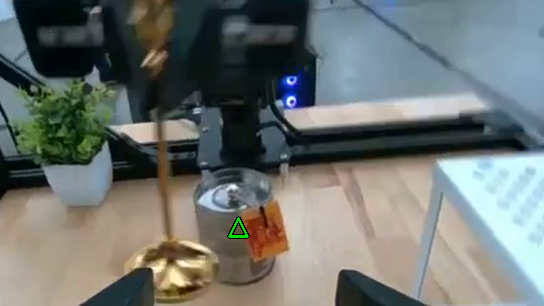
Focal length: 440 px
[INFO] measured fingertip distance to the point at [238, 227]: 0.286 metres.
